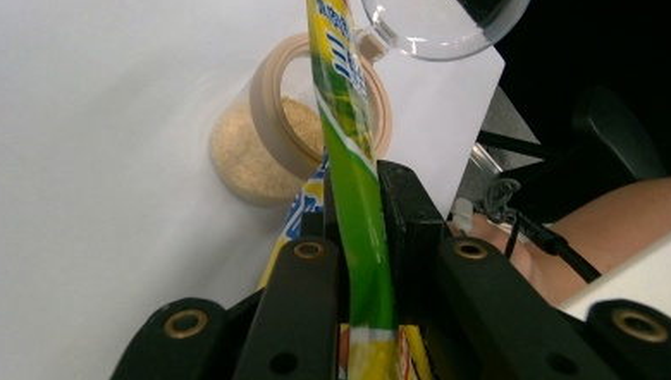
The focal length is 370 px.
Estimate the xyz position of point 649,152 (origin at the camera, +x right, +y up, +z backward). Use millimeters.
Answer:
(331, 40, -397)

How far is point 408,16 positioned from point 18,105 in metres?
0.211

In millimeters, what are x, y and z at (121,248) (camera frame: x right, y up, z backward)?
(-121, -33, -207)

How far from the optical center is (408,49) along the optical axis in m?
0.202

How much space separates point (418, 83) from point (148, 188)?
269 millimetres

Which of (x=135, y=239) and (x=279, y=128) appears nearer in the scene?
(x=279, y=128)

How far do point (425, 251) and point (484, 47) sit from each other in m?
0.152

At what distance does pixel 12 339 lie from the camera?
175 mm

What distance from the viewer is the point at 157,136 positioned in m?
0.229

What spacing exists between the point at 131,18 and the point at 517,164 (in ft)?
5.315

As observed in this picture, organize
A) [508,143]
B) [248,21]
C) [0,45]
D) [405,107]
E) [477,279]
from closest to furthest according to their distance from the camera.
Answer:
[477,279]
[0,45]
[248,21]
[405,107]
[508,143]

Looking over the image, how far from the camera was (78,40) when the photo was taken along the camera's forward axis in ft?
0.703

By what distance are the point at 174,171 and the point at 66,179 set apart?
56mm

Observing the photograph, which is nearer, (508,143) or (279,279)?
(279,279)

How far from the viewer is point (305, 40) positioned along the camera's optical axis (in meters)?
0.188

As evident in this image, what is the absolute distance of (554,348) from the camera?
0.168 feet

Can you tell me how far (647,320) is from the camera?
0.196 feet

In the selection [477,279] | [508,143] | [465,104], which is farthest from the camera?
[508,143]

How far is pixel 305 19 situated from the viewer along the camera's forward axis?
31.2cm

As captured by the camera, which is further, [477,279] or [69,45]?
[69,45]

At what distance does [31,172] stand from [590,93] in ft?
1.509

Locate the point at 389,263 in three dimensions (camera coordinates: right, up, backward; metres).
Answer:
(0.012, -0.016, -0.082)

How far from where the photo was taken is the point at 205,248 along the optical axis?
0.233 metres
